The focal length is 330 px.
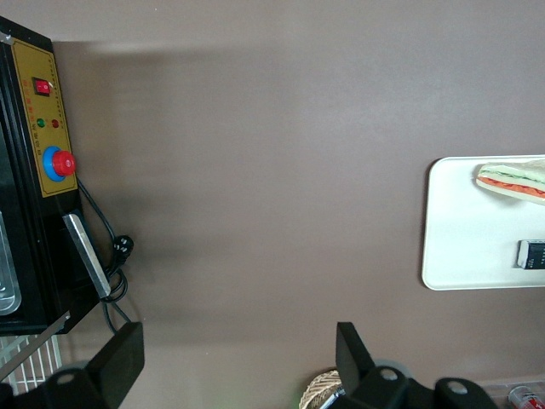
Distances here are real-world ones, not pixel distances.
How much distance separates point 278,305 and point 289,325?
0.156 feet

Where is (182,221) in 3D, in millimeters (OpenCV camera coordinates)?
(-171, 24, 611)

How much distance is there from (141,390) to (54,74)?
62.3cm

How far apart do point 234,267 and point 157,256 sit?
14.8 cm

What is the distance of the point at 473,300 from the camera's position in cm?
65.2

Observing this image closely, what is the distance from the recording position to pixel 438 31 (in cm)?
54.6

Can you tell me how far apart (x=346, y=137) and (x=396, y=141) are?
0.295ft

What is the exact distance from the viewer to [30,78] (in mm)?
469

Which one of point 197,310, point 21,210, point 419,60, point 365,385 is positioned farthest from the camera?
point 197,310

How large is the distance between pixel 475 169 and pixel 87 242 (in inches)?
26.58

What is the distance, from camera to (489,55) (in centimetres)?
55.5

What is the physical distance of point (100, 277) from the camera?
0.546m

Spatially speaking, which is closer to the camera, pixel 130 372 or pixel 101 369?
pixel 101 369

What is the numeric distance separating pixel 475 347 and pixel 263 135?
60.5cm

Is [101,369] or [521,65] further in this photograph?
[521,65]

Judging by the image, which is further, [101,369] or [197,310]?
[197,310]

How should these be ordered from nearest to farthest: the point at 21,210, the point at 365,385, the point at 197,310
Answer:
the point at 365,385 < the point at 21,210 < the point at 197,310

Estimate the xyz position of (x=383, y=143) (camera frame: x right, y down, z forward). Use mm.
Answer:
(193, -116, 585)

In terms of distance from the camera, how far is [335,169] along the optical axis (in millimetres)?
593

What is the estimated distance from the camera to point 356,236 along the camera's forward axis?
0.621 meters

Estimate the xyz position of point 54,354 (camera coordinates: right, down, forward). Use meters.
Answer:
(-0.450, 0.297, 0.672)

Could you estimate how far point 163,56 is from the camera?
55.1cm

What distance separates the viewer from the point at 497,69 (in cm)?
56.1
